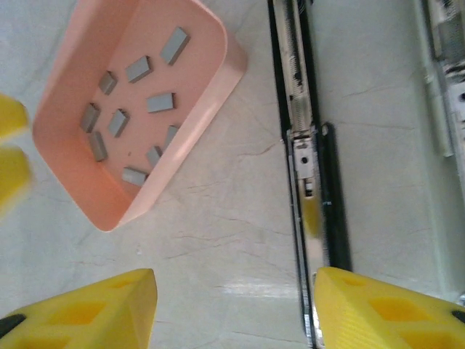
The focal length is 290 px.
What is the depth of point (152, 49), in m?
0.237
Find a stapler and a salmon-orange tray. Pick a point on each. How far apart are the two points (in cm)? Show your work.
Stapler: pixel (309, 182), depth ≈ 16.4 cm
Salmon-orange tray: pixel (228, 70), depth ≈ 18.4 cm
Difference across the image ≈ 8.6 cm
Depth difference = 18.4 - 16.4 = 2.0 cm
Distance = √(difference across the image² + depth difference²) = √(8.6² + 2.0²) = 8.8 cm
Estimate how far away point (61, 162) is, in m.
0.261
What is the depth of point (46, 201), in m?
0.330
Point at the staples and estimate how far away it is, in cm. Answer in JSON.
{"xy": [159, 102], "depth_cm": 23.7}
